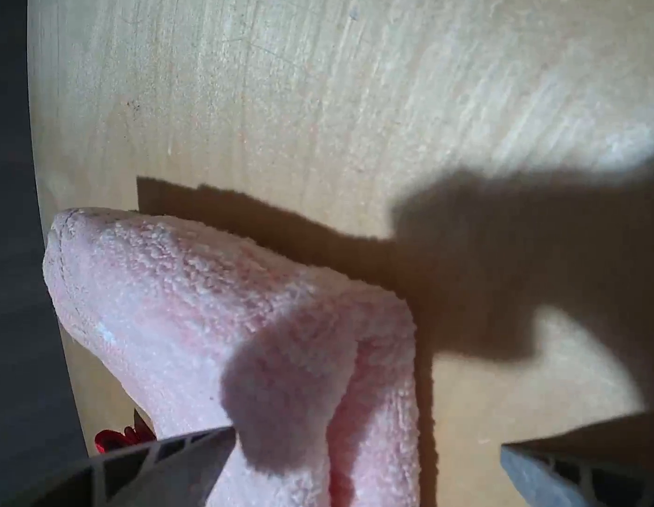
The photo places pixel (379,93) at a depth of 10.6 cm.
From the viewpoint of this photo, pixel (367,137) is 11.2 cm away.
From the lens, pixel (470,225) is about 9.8 cm away.
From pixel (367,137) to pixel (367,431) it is 7.5 cm.
